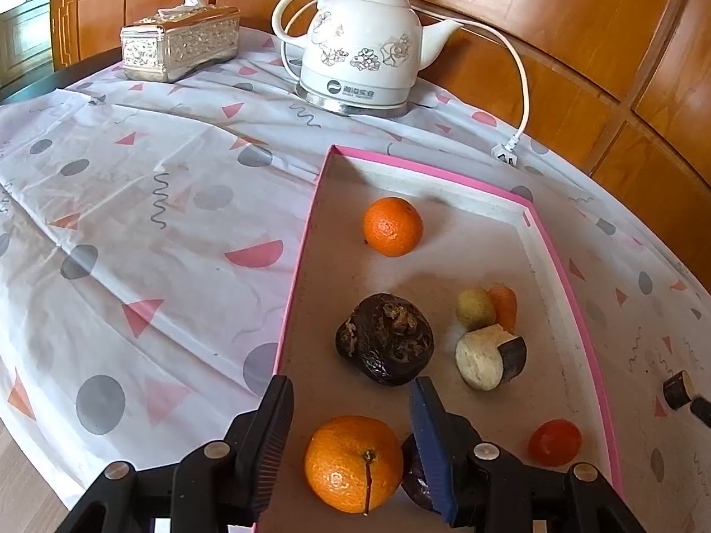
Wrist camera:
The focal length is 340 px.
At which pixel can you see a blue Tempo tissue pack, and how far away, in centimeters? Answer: not found
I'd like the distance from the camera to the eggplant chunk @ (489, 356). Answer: 16.4 centimeters
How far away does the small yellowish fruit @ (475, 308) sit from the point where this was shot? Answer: 18.9 centimeters
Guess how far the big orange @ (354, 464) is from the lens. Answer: 11.3 centimeters
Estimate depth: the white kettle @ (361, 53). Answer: 31.3 centimeters
